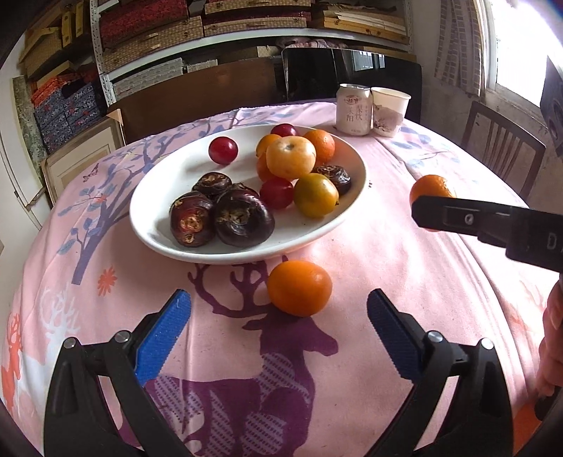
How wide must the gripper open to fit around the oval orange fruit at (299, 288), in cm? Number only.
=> 4.0
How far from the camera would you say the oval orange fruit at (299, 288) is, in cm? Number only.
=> 12.2
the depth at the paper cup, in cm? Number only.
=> 28.1
